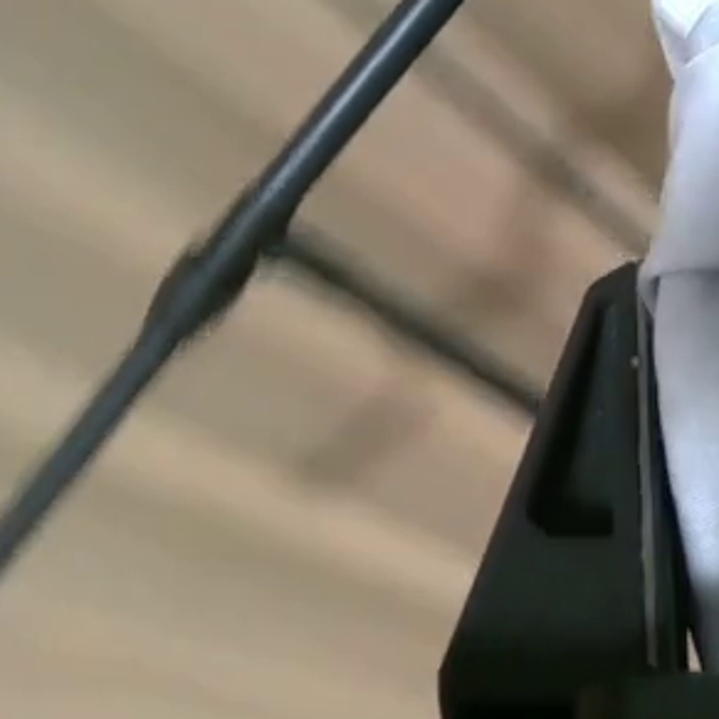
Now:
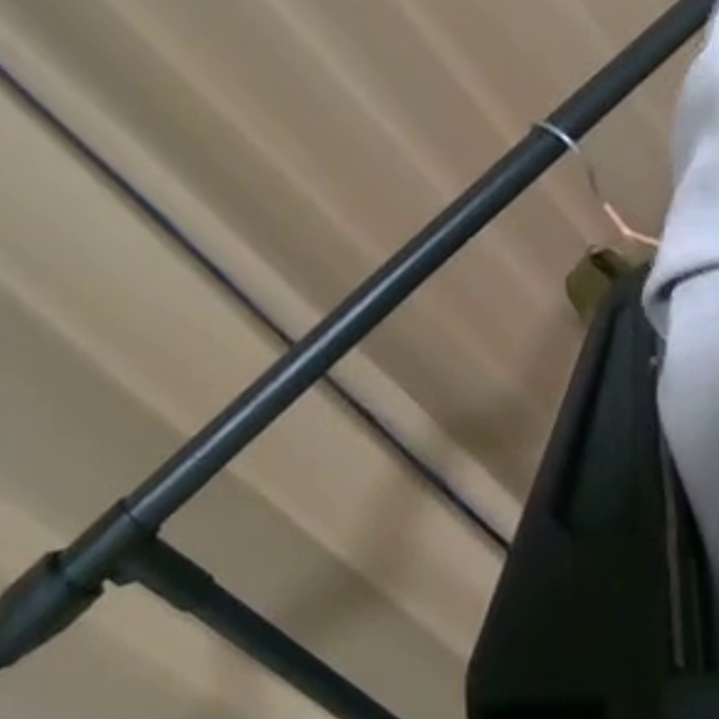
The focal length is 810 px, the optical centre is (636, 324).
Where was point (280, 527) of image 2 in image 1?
[420, 234]
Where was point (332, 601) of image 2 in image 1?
[479, 305]
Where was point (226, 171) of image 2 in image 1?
out of view
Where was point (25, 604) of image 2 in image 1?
[182, 294]
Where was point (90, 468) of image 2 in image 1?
[229, 178]
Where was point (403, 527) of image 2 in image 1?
[541, 232]
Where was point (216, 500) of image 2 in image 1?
[355, 208]
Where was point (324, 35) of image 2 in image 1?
out of view
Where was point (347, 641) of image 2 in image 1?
[497, 342]
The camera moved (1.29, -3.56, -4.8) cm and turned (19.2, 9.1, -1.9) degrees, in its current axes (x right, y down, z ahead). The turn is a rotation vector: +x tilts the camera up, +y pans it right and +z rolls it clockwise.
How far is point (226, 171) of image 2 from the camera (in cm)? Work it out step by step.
Match in image 1: out of view, so can't triangulate
Depth ≈ 63.5 cm
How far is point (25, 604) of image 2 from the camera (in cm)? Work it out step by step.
Match in image 1: (182, 294)
Lens distortion: too large to triangulate
Depth ≈ 38.5 cm
